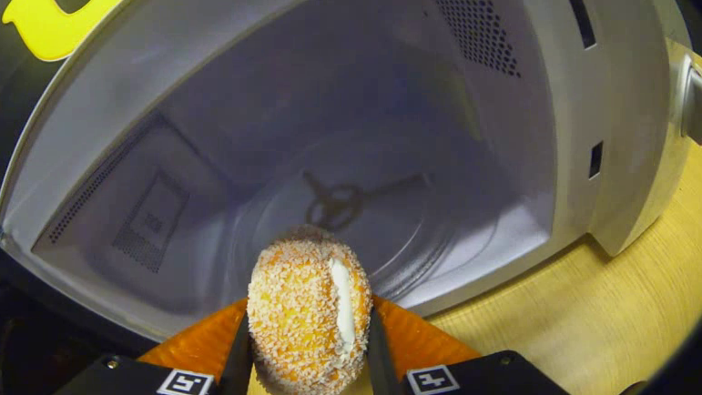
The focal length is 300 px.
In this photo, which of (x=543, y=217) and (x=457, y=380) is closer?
(x=457, y=380)

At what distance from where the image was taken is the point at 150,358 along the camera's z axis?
68 millimetres

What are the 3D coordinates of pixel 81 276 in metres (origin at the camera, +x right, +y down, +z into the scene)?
(-0.161, 0.061, 0.114)

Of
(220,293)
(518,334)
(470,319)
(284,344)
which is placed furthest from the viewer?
(220,293)

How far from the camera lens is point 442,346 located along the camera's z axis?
9.2 centimetres

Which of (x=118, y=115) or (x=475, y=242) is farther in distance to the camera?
(x=475, y=242)

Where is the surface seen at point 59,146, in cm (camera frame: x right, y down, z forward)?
(-9.3, -1.7, 5.6)

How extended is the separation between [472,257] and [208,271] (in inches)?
8.32

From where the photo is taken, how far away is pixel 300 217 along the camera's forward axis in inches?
10.09

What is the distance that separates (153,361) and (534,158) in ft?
0.638

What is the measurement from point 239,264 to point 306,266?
0.499 feet

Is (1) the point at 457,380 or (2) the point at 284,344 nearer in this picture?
(1) the point at 457,380

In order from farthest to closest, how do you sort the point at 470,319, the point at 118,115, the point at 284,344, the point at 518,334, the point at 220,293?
the point at 220,293 > the point at 470,319 > the point at 518,334 > the point at 284,344 > the point at 118,115

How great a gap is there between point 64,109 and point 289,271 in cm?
10.7

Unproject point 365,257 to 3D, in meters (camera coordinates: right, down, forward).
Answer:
(0.011, 0.048, 0.202)

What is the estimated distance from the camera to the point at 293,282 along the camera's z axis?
0.365ft

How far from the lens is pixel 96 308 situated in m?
0.115

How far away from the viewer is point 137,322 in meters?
0.136

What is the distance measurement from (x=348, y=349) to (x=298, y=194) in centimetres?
19.7

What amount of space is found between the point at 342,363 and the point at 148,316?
0.468 feet

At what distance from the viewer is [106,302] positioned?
123 millimetres

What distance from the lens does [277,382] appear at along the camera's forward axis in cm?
9.7

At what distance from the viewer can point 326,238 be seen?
0.133 m
